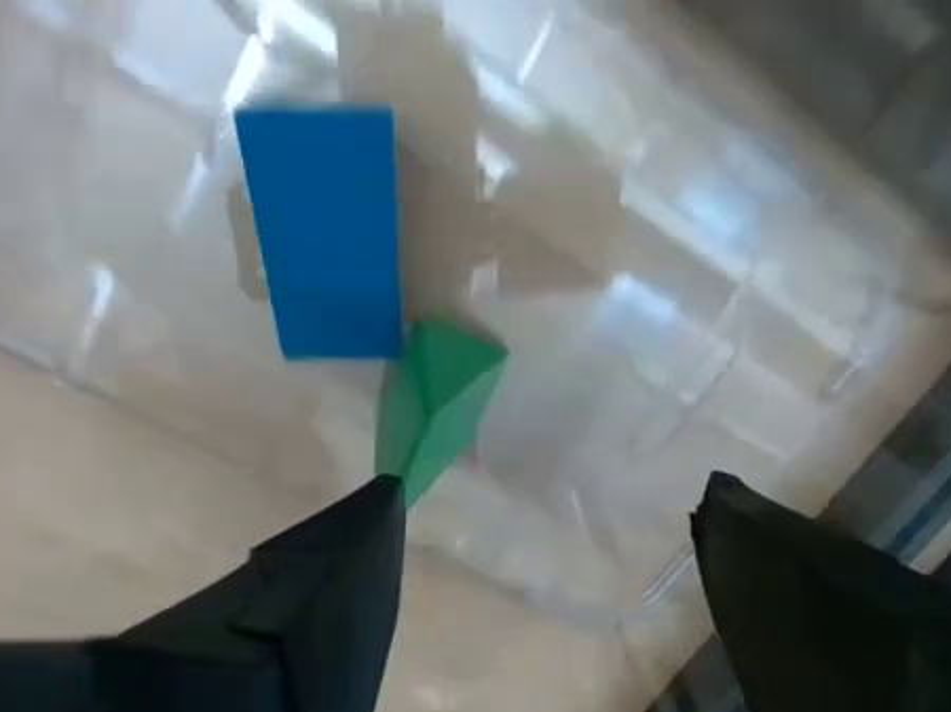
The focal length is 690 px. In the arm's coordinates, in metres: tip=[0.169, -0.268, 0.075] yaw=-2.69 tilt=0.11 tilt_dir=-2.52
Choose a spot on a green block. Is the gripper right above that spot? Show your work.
Green block: pixel (434, 402)
Going straight down, the gripper lands at: (501, 360)
Error right in the picture ≈ -0.018 m
Error up in the picture ≈ -0.001 m
Picture right, in the arm's axes = (cos(yaw), sin(yaw)) = (cos(-2.69), sin(-2.69)) = (-0.900, -0.436)
Picture up, in the arm's axes = (-sin(yaw), cos(yaw)) = (0.436, -0.900)
Move = error right * picture right + error up * picture up = -0.018 * (-0.900, -0.436) + (-0.001) * (0.436, -0.900) = (0.016, 0.009) m
Target = tip + move = (0.169, -0.268) + (0.016, 0.009) = (0.185, -0.259) m
Distance to move = sqrt(0.016^2 + 0.009^2) = 0.018 m
Lined up (within 0.02 m)? 0.018 < 0.02, so yes
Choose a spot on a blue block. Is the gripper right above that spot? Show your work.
Blue block: pixel (322, 229)
Going straight down, the gripper lands at: (501, 360)
Error right in the picture ≈ -0.042 m
Error up in the picture ≈ 0.036 m
Picture right, in the arm's axes = (cos(yaw), sin(yaw)) = (cos(-2.69), sin(-2.69)) = (-0.900, -0.436)
Picture up, in the arm's axes = (-sin(yaw), cos(yaw)) = (0.436, -0.900)
Move = error right * picture right + error up * picture up = -0.042 * (-0.900, -0.436) + 0.036 * (0.436, -0.900) = (0.053, -0.014) m
Target = tip + move = (0.169, -0.268) + (0.053, -0.014) = (0.222, -0.282) m
Distance to move = sqrt(0.053^2 + (-0.014)^2) = 0.055 m
Lined up (within 0.02 m)? 0.055 >= 0.02, so no
